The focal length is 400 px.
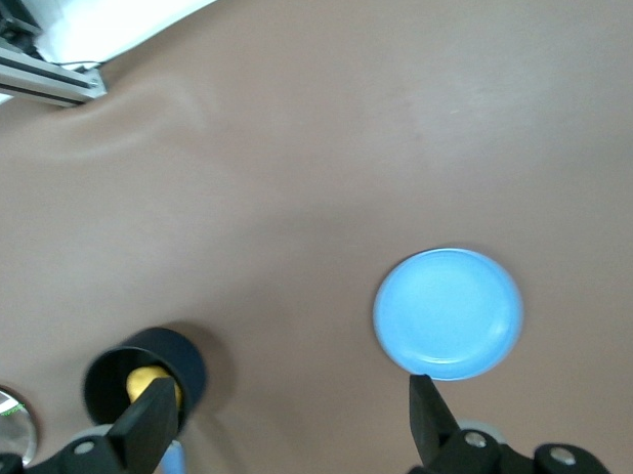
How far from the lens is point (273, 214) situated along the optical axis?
1.941ft

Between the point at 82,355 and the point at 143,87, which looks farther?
the point at 82,355

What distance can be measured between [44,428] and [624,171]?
102.6cm

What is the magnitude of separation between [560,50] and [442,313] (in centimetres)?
38.0

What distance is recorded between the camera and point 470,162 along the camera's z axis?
21.20 inches

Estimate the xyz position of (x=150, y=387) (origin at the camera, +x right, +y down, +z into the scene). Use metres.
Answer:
(-0.058, 0.053, 0.139)

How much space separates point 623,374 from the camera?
0.561 m

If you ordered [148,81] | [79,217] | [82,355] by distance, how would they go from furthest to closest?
[82,355]
[79,217]
[148,81]

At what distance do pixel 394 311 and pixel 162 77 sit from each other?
48.4cm

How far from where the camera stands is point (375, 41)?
20.77 inches

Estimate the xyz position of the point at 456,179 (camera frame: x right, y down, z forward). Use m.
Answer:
(0.193, -0.079, 0.545)

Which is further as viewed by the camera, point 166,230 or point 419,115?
point 166,230

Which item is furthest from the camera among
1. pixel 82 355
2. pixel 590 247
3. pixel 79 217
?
pixel 82 355

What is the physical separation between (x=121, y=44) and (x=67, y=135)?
16.7 cm

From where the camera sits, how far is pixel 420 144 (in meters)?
0.544

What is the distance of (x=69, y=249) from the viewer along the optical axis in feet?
2.136

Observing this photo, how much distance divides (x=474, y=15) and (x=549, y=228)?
11.81 inches

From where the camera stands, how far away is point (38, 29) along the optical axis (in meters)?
0.575

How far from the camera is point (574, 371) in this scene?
0.570 meters

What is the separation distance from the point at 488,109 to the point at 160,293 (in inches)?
22.07

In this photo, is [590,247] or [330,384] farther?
[330,384]

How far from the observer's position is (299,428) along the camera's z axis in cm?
65.1

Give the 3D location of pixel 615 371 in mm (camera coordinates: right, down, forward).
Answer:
(430, 193, 562)
